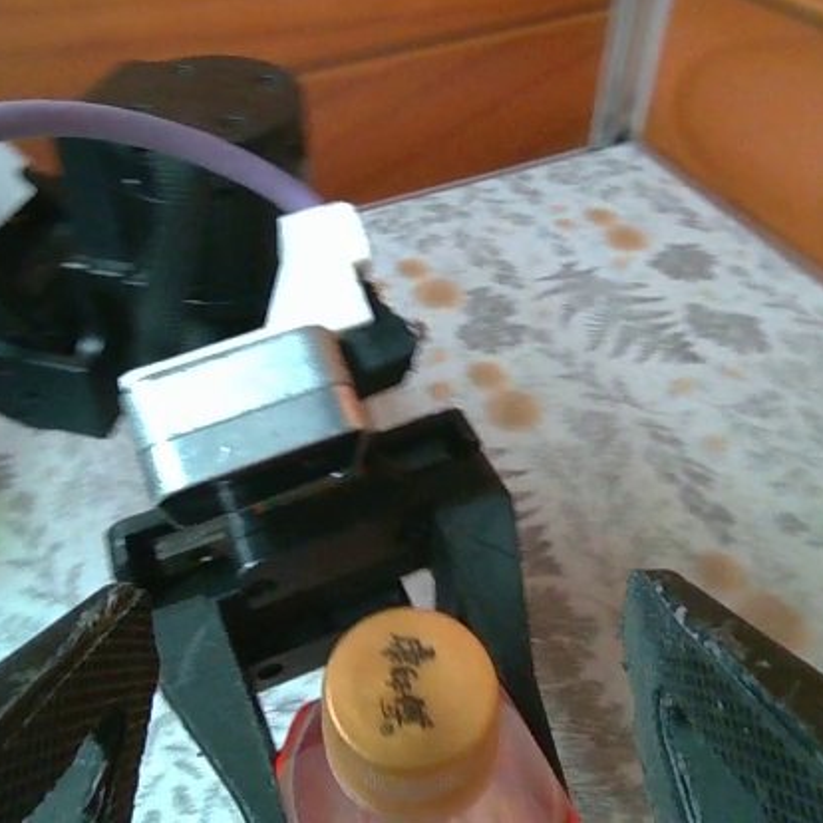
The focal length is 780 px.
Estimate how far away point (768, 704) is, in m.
0.06
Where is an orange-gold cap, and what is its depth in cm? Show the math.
Location: (408, 678)
Endpoints: (323, 712), (499, 712)
Span in pixels = 499 - 323 = 176 px
Physical span ≈ 2.8 cm
Distance = focal length * physical span / span in pixels = 780 * 2.8 / 176 = 12.4 cm
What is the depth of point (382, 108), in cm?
78.8
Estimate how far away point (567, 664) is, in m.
0.43
